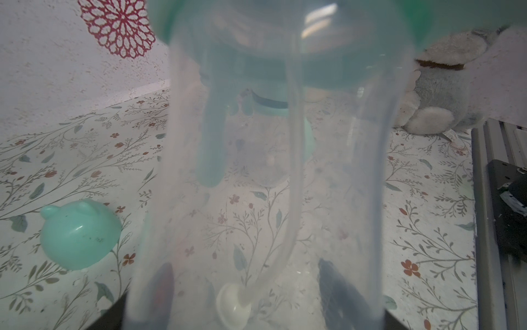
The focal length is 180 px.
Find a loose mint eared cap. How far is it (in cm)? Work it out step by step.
Pixel: (79, 234)
Endpoints: (75, 201), (86, 267)
Apparent size = √((86 - 75)² + (267 - 201)²) = 67 px
Physical size ≈ 6.9 cm
Depth = focal length · physical size / apparent size = 180 · 6.9 / 67 = 18.5 cm
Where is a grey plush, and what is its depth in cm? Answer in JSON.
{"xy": [445, 94], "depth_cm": 34.6}
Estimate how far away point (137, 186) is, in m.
0.29
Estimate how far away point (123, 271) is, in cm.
20.7
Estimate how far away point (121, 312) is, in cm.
6.3
